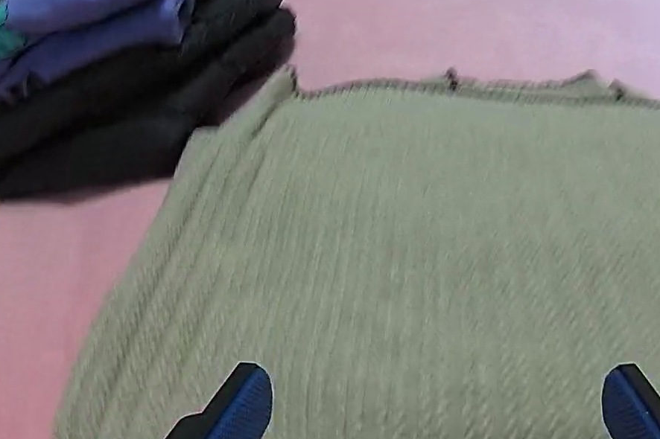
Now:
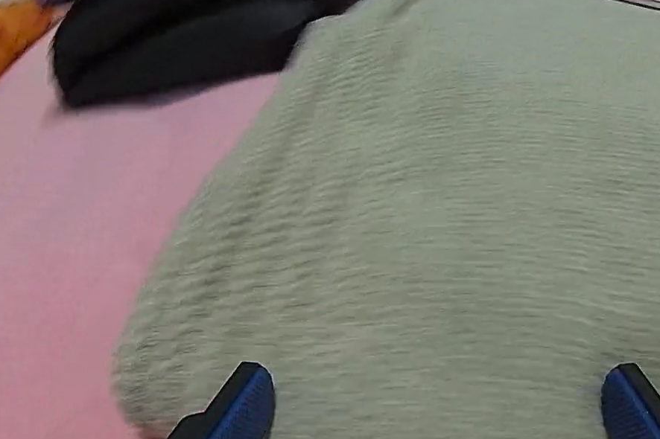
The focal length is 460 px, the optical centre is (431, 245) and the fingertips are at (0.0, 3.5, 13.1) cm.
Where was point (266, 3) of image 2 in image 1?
[154, 117]
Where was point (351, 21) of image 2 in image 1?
[221, 136]
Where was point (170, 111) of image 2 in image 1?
[82, 210]
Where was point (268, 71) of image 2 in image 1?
[161, 177]
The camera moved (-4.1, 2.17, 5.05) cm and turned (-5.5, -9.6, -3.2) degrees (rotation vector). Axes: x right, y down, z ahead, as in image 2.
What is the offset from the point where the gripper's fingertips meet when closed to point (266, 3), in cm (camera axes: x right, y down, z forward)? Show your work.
In image 1: (154, 117)
Lens distortion: too large to triangulate
Depth by eye ≈ 24.3 cm
Right of the camera ≈ -10.3 cm
Down from the camera ≈ -15.0 cm
From the fingertips = (right, down, depth) − fingertips = (-10.3, -15.0, 24.3) − (0.0, 3.5, 13.1) = (-10.3, -18.5, 11.2) cm
Would the fingertips close on that exact spot? no
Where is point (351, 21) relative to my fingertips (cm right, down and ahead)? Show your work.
In image 1: (221, 136)
Lens distortion: too large to triangulate
Depth by eye ≈ 23.4 cm
Right of the camera ≈ -4.5 cm
Down from the camera ≈ -12.6 cm
From the fingertips = (right, down, depth) − fingertips = (-4.5, -12.6, 23.4) − (0.0, 3.5, 13.1) = (-4.5, -16.1, 10.3) cm
Would the fingertips close on that exact spot? no
